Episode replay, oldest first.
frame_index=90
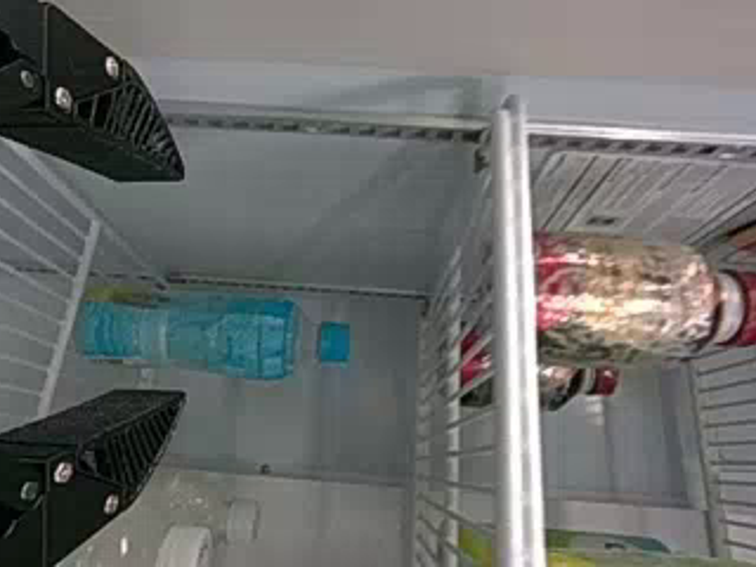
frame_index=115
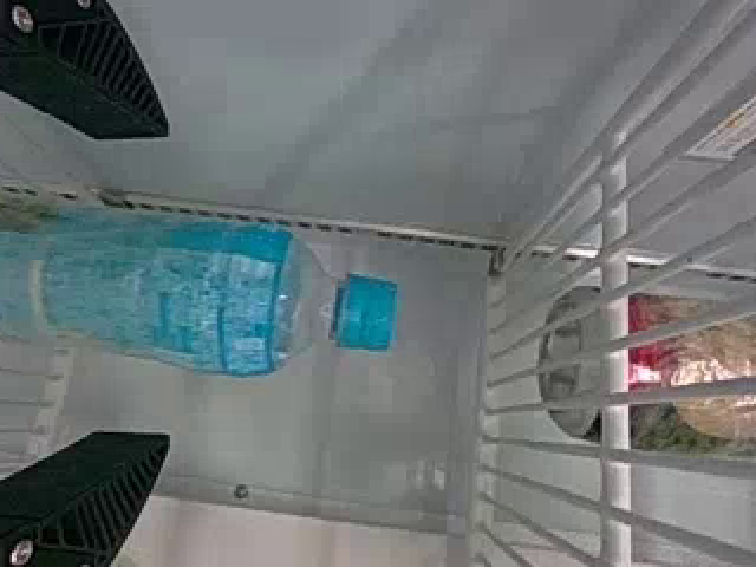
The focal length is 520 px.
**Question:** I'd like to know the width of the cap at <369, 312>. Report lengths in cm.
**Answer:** Around 2.5 cm across.

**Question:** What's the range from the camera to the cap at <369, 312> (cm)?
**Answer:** The cap at <369, 312> sits about 20.1 cm away.

